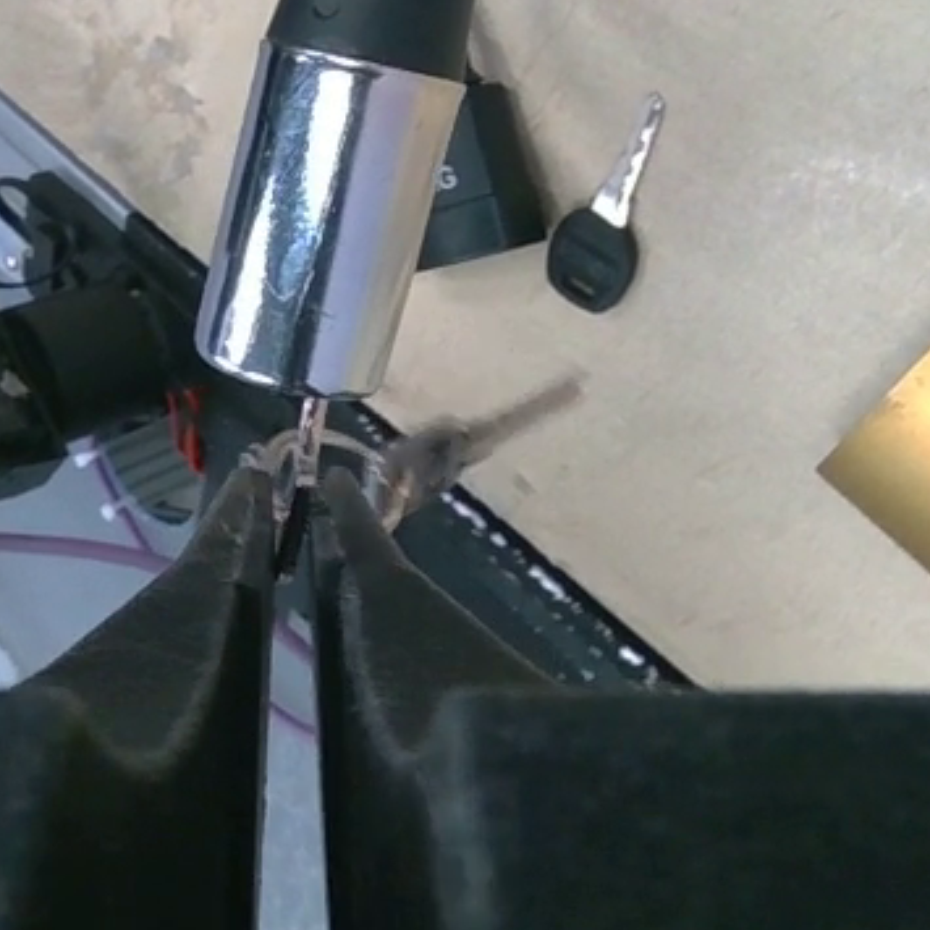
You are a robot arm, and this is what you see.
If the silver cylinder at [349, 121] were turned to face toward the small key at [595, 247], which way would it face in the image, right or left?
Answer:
right
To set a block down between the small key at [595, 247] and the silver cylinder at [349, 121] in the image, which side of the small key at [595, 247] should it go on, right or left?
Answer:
left
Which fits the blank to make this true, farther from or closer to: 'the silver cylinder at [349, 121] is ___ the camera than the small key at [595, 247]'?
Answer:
closer to
